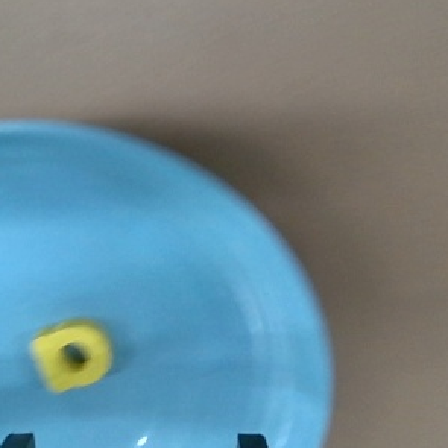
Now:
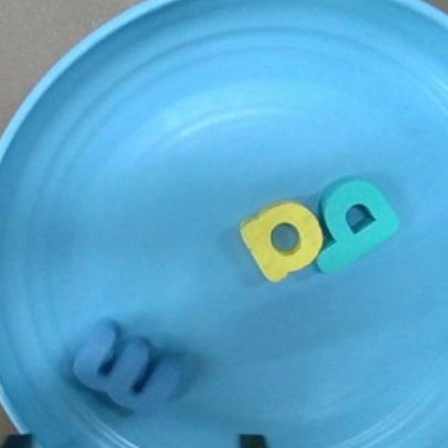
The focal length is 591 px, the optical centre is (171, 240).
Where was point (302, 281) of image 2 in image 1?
[88, 394]
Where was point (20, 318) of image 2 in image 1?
out of view
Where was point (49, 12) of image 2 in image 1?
out of view
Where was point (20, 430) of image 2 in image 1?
out of view
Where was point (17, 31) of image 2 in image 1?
out of view
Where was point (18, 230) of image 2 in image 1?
out of view
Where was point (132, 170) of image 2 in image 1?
out of view
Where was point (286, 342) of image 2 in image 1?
[63, 443]
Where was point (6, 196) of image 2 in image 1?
out of view
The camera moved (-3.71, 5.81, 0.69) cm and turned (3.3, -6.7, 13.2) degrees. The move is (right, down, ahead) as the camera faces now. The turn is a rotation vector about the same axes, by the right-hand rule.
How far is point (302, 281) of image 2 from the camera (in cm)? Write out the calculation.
In image 1: (88, 394)
Lens distortion: small
Without the rotation = (88, 394) rotated by (-3.3, 6.7, -13.2) degrees = (198, 437)
Shift in y = 437 − 281 = 156 px
Pixels from centre = 437 − 240 = 197 px
Depth = (focal length × move down − pixels from centre × move ahead) ÷ shift = (591 × 5.81 − 197 × 0.69) ÷ 156 = (3433.71 − 135.93) ÷ 156 = 3297.78 ÷ 156 = 21.1 cm
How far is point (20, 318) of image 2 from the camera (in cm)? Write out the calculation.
In image 1: out of view, so can't triangulate
Estimated depth ≈ 20.2 cm
